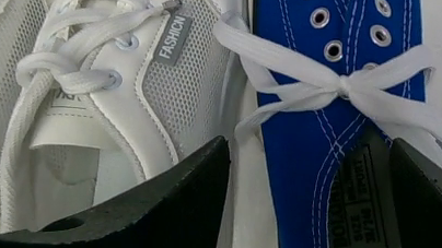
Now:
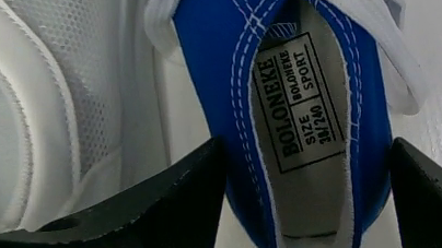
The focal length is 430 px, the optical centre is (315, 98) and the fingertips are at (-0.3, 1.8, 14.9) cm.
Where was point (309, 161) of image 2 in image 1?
out of view
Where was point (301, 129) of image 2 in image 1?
[351, 226]
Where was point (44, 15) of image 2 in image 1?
[169, 108]
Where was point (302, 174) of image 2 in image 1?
out of view
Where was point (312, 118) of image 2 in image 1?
[362, 218]
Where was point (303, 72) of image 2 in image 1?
[360, 178]
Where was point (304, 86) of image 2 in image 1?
[359, 190]
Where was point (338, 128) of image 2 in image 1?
[383, 231]
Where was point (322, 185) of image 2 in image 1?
out of view
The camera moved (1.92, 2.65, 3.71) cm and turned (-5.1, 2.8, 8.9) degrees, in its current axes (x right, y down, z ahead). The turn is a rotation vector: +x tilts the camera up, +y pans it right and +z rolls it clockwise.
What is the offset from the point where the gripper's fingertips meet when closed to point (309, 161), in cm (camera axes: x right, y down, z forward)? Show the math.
Match in image 1: out of view, so can't triangulate
Depth ≈ 14.5 cm
Right of the camera = (x - centre x) * depth / focal length = (309 - 315) * 14.5 / 430 = -0.2 cm
Down from the camera = (y - centre y) * depth / focal length = (161 - 98) * 14.5 / 430 = 2.1 cm
Offset = (right, down, depth) - fingertips = (-0.2, 2.1, 14.5) - (-0.3, 1.8, 14.9) = (0.1, 0.3, -0.4) cm
Would closing now pinch that exact spot? yes
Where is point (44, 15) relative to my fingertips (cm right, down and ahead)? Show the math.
Match in image 1: (169, 108)
Lens distortion: small
Corrected for the turn = (169, 108) rotated by (5.1, -2.8, -8.9) degrees = (146, 94)
Parallax in x = 146 - 44 = 102 px
Pixels from centre = 146 - 315 = -169 px
Depth = (focal length * move right - pixels from centre * move ahead) / parallax = (430 * 1.92 - (-169) * 3.71) / 102 = (825.6 - (-626.99)) / 102 = 1452.59 / 102 = 14.2 cm
Right of the camera ≈ -9.1 cm
Down from the camera ≈ -2.8 cm
Offset = (right, down, depth) - fingertips = (-9.1, -2.8, 14.2) - (-0.3, 1.8, 14.9) = (-8.8, -4.6, -0.7) cm
Would closing now pinch that exact spot? no
